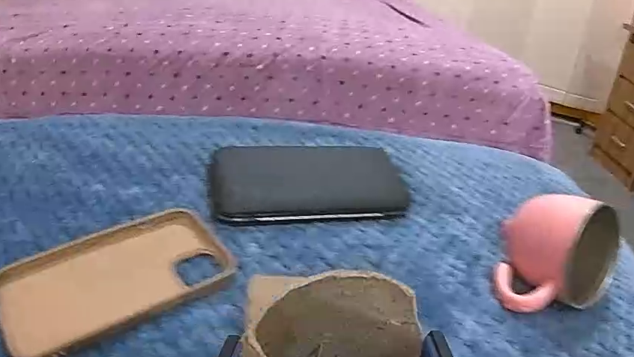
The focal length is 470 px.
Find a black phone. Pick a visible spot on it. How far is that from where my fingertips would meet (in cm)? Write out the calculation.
Where the fingertips would meet: pixel (331, 354), depth ≈ 13.1 cm
Black phone: pixel (306, 195), depth ≈ 34.3 cm
Ahead = object depth - fingertip depth = 34.3 - 13.1 = 21.2 cm
Right of the fingertips ≈ -1.8 cm
Down from the fingertips ≈ -6.3 cm
Total distance = √(ahead² + right² + down²) = √(21.2² + (-1.8)² + (-6.3)²) = 22.2 cm
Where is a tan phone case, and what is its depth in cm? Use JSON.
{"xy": [108, 289], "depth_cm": 25.0}
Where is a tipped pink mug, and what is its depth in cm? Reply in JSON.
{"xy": [557, 259], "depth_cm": 28.0}
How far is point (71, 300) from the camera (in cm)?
23.6
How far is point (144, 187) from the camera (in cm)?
33.2
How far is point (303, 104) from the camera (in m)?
0.949
